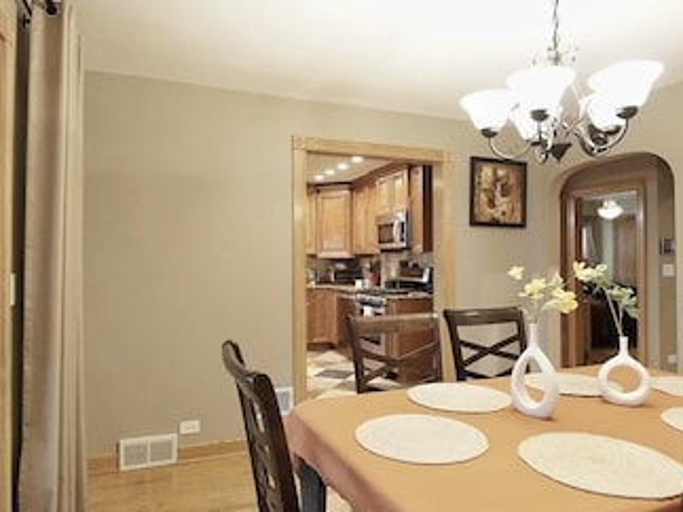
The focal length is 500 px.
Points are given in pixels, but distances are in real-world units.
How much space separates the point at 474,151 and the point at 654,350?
7.78 feet

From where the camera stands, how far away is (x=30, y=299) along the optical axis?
76.2 inches

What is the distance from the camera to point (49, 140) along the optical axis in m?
1.98

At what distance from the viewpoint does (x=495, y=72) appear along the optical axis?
10.3 ft

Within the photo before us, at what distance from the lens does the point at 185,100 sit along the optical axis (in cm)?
318

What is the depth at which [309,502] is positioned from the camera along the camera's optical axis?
1645 mm

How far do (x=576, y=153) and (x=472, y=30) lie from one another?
1.99 m

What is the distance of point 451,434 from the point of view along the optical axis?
1397 millimetres

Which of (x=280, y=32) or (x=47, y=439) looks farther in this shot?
(x=280, y=32)

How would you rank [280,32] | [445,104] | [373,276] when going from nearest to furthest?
[280,32]
[445,104]
[373,276]

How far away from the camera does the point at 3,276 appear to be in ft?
5.56

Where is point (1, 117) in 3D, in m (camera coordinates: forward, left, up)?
(1.69, 1.17, 0.48)

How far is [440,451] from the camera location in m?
1.27

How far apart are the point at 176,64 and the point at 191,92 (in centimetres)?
28

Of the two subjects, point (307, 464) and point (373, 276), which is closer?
point (307, 464)

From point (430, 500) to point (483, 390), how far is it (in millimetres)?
940

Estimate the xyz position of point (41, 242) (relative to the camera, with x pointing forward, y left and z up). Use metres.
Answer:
(1.96, 1.18, 0.06)

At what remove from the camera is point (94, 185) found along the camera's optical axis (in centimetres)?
297

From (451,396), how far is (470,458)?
0.58 metres

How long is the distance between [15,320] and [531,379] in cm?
212

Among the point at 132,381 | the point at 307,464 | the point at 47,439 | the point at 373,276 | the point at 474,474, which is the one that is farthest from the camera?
the point at 373,276

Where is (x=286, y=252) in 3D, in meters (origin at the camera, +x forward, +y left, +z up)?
(3.43, 0.38, 0.03)

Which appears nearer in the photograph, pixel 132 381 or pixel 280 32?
pixel 280 32
